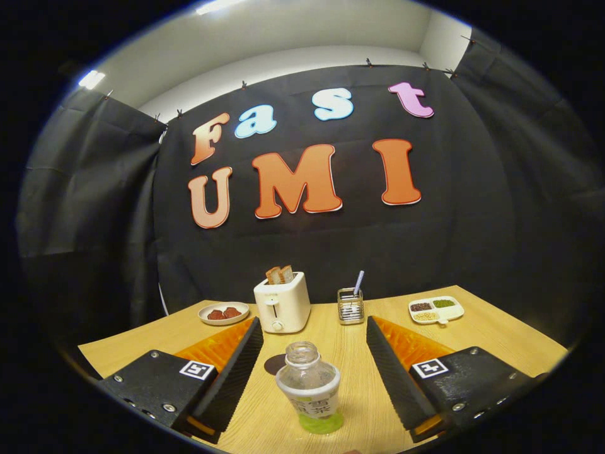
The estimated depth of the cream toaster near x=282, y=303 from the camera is forty-eight centimetres.
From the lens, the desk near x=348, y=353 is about thirty-three centimetres away.
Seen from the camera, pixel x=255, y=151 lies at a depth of eighty-four centimetres.
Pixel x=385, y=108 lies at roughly sixty-nine centimetres from the camera.
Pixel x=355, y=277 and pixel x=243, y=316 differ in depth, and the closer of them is pixel x=243, y=316.
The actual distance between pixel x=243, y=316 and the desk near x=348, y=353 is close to thirty-nine centimetres.
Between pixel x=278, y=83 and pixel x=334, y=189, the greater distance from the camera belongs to pixel x=278, y=83.
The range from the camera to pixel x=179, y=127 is one hundred eleven centimetres.
